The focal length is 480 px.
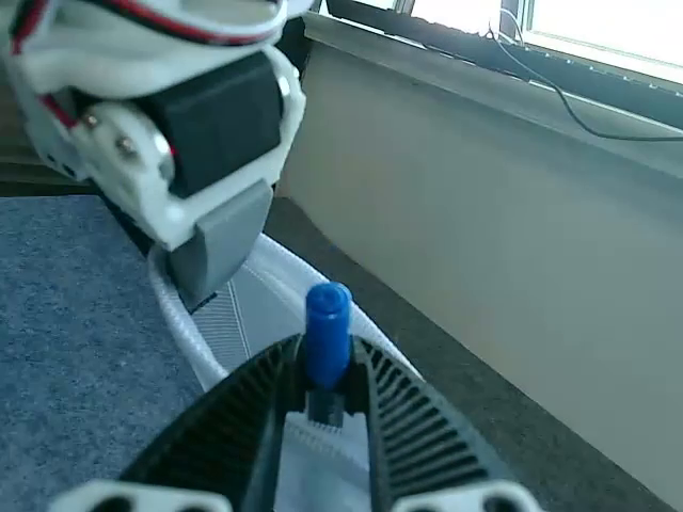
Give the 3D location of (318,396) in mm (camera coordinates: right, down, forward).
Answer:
(-9, 35, 122)

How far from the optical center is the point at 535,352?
1.516 feet

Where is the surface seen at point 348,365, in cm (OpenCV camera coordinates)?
(-0.2, 2.7, 12.1)

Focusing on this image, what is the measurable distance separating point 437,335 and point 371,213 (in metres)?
0.17

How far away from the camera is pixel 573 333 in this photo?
0.44 meters

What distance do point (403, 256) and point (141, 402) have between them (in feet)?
1.06

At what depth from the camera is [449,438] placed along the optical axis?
3.55 inches

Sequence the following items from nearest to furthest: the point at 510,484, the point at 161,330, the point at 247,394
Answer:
the point at 510,484 < the point at 247,394 < the point at 161,330

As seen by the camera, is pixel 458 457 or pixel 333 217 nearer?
pixel 458 457

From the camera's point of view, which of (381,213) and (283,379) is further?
(381,213)

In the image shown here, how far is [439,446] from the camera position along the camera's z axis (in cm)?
8.8

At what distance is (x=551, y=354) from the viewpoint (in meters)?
0.45

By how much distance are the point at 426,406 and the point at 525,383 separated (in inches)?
16.26

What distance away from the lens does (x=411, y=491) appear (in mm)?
78

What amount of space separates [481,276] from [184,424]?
0.43 metres

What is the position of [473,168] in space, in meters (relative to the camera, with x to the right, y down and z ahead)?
(0.119, -0.089, 0.484)

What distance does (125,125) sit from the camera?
95 mm

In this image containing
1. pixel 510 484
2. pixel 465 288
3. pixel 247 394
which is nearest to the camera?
pixel 510 484

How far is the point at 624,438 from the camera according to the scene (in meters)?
0.41

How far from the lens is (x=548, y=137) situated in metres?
0.43

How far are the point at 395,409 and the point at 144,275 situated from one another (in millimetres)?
415

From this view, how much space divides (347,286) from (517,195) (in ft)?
0.68

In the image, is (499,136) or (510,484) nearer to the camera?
(510,484)
